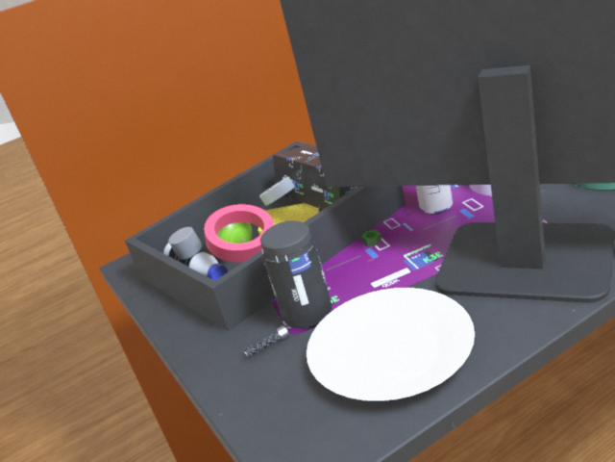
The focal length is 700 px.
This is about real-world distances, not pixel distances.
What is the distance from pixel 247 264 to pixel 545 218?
0.445 metres

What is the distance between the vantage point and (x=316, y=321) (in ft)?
3.062

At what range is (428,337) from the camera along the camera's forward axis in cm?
86.4

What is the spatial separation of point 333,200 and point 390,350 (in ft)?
1.080

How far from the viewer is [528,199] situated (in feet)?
2.847

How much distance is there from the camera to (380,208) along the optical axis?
1124 millimetres

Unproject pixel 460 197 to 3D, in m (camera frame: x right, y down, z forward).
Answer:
(0.251, -0.054, 1.142)

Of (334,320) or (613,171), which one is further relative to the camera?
(334,320)

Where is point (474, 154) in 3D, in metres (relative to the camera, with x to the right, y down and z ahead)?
(0.214, -0.098, 0.892)

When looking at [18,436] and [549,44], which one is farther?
[18,436]

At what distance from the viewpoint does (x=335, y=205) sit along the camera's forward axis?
1.060 meters

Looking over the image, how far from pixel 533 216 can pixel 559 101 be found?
0.484ft

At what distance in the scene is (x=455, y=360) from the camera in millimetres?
799

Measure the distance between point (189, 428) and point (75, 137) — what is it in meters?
0.768

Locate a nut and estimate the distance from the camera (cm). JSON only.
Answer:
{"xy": [371, 238], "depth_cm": 107.4}

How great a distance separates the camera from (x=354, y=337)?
897 mm

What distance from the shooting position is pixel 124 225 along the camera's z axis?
4.696 feet

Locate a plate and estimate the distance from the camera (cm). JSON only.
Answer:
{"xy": [390, 344], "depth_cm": 87.0}
